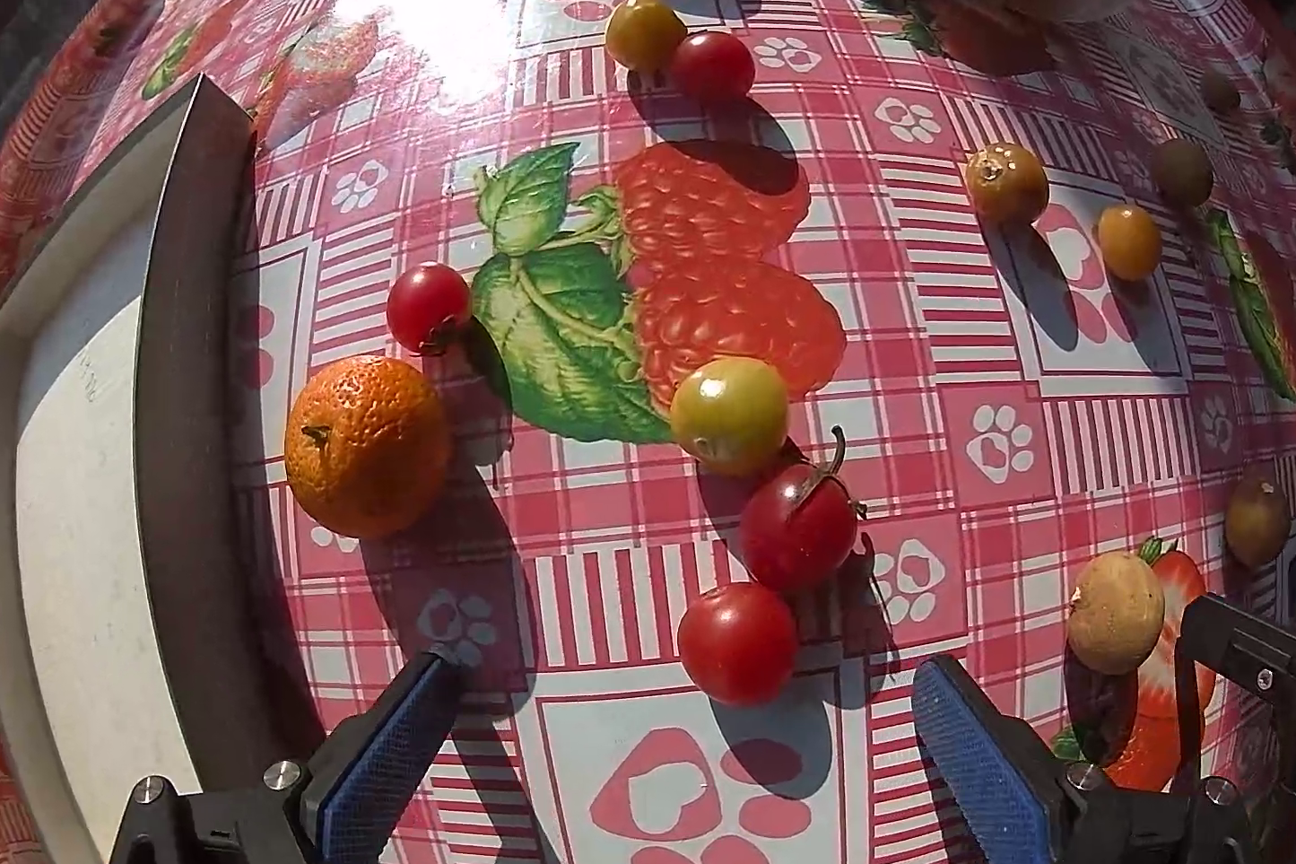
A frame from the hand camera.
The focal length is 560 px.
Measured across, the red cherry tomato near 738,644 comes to 0.9 in.
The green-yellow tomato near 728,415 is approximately 0.8 in in width.
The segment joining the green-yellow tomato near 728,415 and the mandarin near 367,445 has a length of 2.5 in.
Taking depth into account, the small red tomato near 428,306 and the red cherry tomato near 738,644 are 3.5 in apart.
